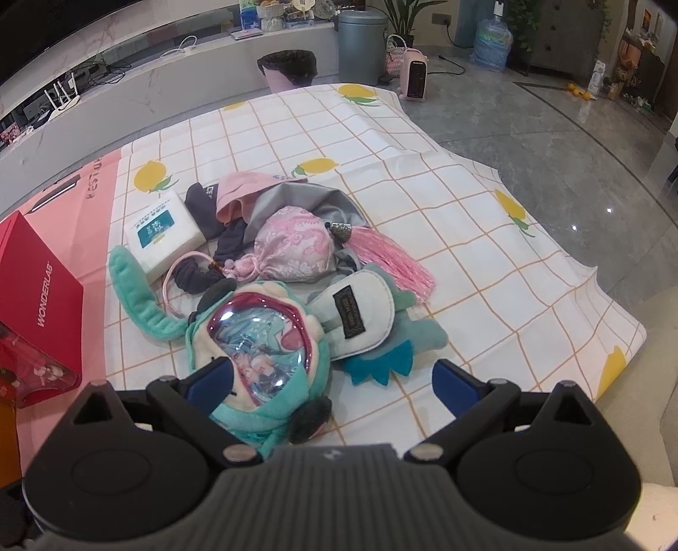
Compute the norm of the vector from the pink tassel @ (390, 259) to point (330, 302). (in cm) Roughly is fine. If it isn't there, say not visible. 6 centimetres
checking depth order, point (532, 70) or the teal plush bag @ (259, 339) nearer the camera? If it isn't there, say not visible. The teal plush bag @ (259, 339)
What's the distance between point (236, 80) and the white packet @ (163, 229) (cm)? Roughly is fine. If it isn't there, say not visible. 143 centimetres
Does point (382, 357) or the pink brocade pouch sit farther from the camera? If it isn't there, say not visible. The pink brocade pouch
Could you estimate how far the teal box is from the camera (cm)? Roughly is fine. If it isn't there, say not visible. not visible
